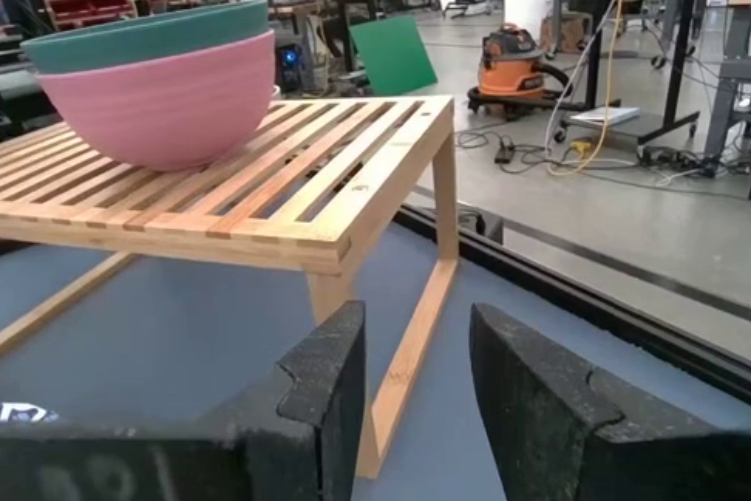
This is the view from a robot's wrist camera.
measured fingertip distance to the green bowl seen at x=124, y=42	24.9cm.
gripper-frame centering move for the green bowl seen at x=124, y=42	Left: 14.6cm, then up: 6.0cm.
